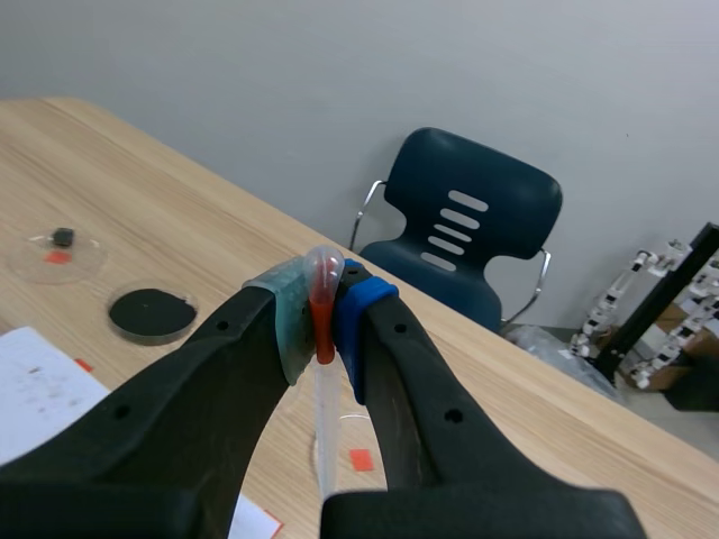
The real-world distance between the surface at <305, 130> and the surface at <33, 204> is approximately 72.5 centimeters.
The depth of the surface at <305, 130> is 116.1 centimeters.
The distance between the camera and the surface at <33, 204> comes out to 54.5 centimeters.
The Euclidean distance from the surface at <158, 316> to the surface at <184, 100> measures 79.6 centimeters.
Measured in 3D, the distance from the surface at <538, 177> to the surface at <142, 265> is 93.1 centimeters.
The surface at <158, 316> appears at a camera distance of 45.9 centimeters.
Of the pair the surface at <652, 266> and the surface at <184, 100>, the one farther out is the surface at <652, 266>.
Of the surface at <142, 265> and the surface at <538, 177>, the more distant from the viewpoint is the surface at <538, 177>.
